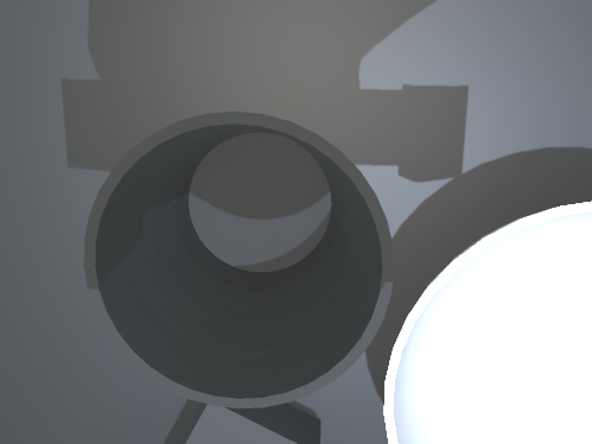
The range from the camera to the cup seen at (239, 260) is 26.3 centimeters.
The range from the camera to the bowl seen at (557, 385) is 27.1 centimeters.
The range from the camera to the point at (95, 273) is 19.0 centimeters.
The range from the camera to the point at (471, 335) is 26.7 centimeters.
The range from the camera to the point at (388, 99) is 25.1 centimeters.
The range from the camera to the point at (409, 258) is 26.5 centimeters.
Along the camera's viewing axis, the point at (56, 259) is 27.0 centimeters out.
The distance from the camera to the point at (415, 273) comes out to 26.7 centimeters.
